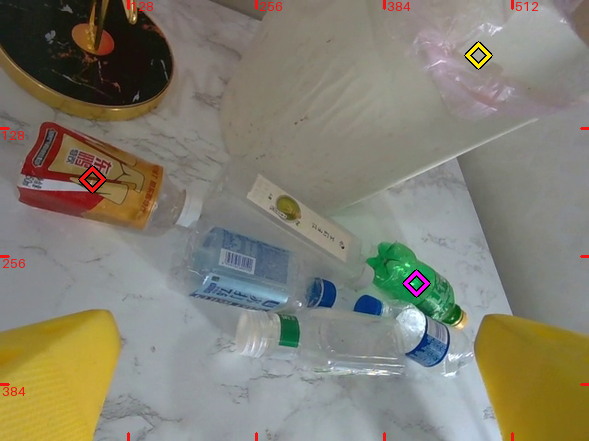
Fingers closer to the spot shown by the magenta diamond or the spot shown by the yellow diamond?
the spot shown by the yellow diamond
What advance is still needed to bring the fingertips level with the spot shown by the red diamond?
6.7 inches
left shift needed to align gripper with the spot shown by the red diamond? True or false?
true
